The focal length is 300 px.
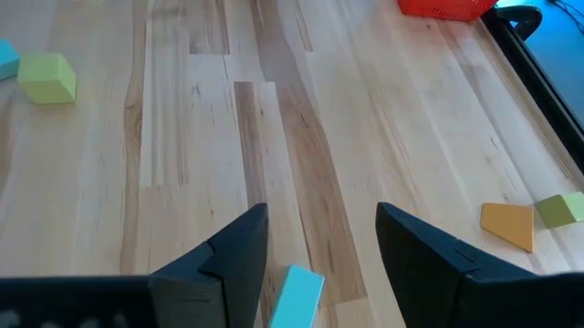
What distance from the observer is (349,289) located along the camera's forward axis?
24.4 centimetres

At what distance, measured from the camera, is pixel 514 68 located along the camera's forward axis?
434 mm

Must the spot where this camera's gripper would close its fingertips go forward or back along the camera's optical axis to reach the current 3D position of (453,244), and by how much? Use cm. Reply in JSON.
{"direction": "back", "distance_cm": 3.7}

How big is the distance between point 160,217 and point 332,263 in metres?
0.148

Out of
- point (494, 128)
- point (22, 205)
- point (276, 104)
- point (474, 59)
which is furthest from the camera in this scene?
point (474, 59)

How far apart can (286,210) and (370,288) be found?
0.319 ft

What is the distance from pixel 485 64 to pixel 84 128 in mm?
504

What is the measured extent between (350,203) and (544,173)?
10.13 inches

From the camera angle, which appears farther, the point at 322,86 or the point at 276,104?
the point at 322,86

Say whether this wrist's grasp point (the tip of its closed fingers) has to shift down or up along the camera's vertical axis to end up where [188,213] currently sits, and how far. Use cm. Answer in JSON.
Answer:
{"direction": "down", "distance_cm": 2.1}

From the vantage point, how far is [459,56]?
42.1 cm

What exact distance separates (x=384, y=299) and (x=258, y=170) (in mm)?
156

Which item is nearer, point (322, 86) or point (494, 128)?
point (322, 86)

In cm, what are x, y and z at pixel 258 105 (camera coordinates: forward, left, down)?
(30.9, 4.1, -6.3)

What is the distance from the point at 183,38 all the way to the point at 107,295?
1.146 ft

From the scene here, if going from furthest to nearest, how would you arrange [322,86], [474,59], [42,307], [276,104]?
[474,59] → [322,86] → [276,104] → [42,307]

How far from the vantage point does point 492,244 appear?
29.1 centimetres

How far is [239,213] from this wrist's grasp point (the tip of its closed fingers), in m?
0.158

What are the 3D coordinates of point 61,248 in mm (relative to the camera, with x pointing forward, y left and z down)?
(213, 173, 61)

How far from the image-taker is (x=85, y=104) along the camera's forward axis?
26.8 cm

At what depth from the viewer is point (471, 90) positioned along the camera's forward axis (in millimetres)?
392

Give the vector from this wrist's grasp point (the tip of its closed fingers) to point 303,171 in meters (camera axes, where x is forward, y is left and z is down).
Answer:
(0.176, 0.005, -0.013)

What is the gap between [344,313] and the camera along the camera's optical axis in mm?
234

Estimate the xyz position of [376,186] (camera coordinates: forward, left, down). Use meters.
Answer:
(0.294, -0.078, 0.021)

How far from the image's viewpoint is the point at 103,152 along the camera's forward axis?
0.825 feet

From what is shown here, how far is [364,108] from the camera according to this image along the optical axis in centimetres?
33.8

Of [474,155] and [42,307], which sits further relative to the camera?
[474,155]
